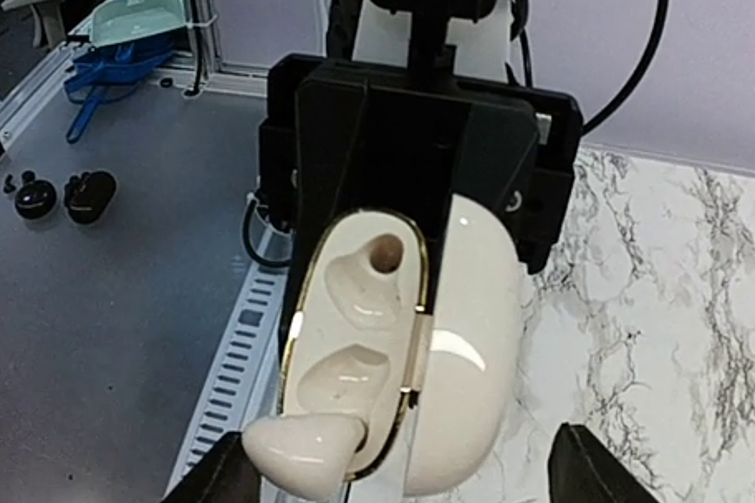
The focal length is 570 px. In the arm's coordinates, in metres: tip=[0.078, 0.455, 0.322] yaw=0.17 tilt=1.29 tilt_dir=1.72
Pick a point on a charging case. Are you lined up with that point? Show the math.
Charging case: pixel (388, 356)
Spot straight below the gripper: (408, 461)
Gap right in the image ≈ -0.004 m
Gap up in the image ≈ 0.016 m
Image right, in the arm's axes = (cos(yaw), sin(yaw)) = (cos(0.17), sin(0.17)) = (0.986, 0.169)
Image up, in the arm's axes = (-sin(yaw), cos(yaw)) = (-0.169, 0.986)
Move = gap right * image right + gap up * image up = -0.004 * (0.986, 0.169) + 0.016 * (-0.169, 0.986) = (-0.007, 0.015) m
Goal = tip + move = (0.078, 0.455) + (-0.007, 0.015) = (0.071, 0.470) m
Distance to move = sqrt((-0.007)^2 + 0.015^2) = 0.017 m
Lined up (within 0.02 m)? 0.017 < 0.02, so yes
